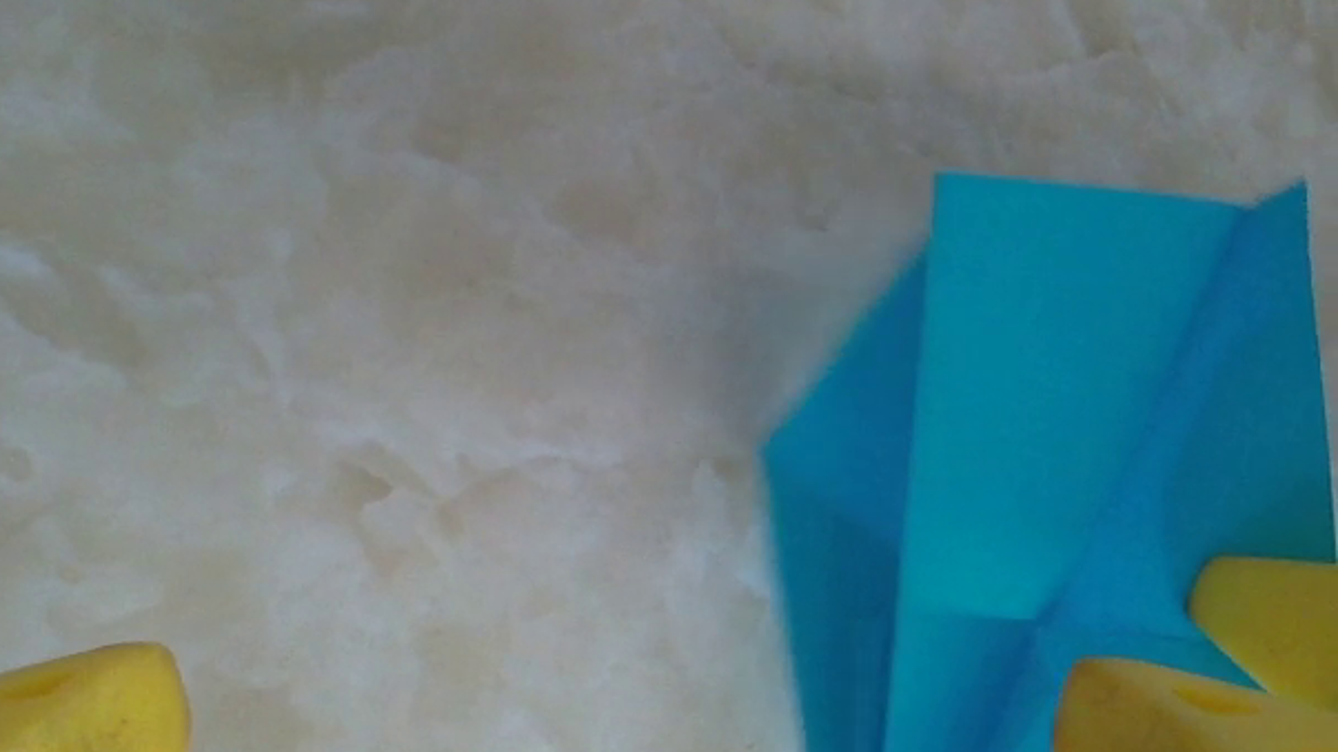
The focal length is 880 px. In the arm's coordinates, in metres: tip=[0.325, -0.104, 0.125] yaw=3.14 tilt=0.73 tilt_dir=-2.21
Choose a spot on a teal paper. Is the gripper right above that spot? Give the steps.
Teal paper: pixel (1068, 415)
Going straight down, the gripper lands at: (378, 580)
Offset right in the picture ≈ 0.125 m
Offset up in the picture ≈ 0.036 m
Picture right, in the arm's axes = (cos(yaw), sin(yaw)) = (cos(3.14), sin(3.14)) = (-1.000, 0.002)
Picture up, in the arm's axes = (-sin(yaw), cos(yaw)) = (-0.002, -1.000)
Move = offset right * picture right + offset up * picture up = 0.125 * (-1.000, 0.002) + 0.036 * (-0.002, -1.000) = (-0.125, -0.036) m
Goal = tip + move = (0.325, -0.104) + (-0.125, -0.036) = (0.200, -0.140) m
Length of the move = sqrt((-0.125)^2 + (-0.036)^2) = 0.130 m
Lined up (within 0.02 m)? 0.130 >= 0.02, so no
